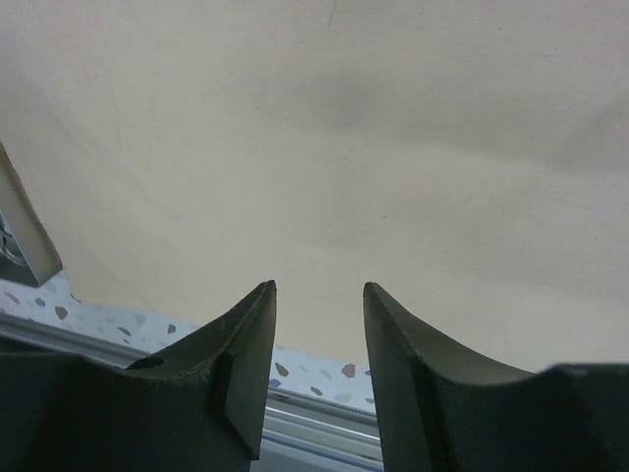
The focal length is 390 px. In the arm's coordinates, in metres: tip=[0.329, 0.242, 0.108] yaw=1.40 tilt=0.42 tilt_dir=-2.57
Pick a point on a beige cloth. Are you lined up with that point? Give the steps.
Beige cloth: at (428, 147)
Going straight down, the gripper lands at: (365, 190)
Offset right in the picture ≈ 0.033 m
Offset up in the picture ≈ 0.029 m
Picture right, in the arm's axes = (cos(yaw), sin(yaw)) = (cos(1.40), sin(1.40)) = (0.170, 0.985)
Picture up, in the arm's axes = (-sin(yaw), cos(yaw)) = (-0.985, 0.170)
Move = offset right × picture right + offset up × picture up = 0.033 × (0.170, 0.985) + 0.029 × (-0.985, 0.170) = (-0.023, 0.037) m
New position = tip + move = (0.329, 0.242) + (-0.023, 0.037) = (0.306, 0.279) m
Distance to move = √((-0.023)² + 0.037²) = 0.044 m
Lined up (within 0.02 m)? 0.044 ≥ 0.02, so no
